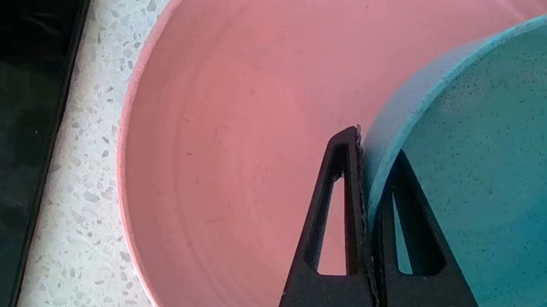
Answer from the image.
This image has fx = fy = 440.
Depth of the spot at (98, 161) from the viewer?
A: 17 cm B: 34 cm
A
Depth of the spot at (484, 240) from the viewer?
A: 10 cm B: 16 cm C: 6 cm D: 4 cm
B
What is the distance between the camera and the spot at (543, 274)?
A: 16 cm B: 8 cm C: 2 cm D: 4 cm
A
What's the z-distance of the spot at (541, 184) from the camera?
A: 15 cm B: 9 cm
A
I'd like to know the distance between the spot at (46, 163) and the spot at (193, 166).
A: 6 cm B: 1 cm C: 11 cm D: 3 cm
A
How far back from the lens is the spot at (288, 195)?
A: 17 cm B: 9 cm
A
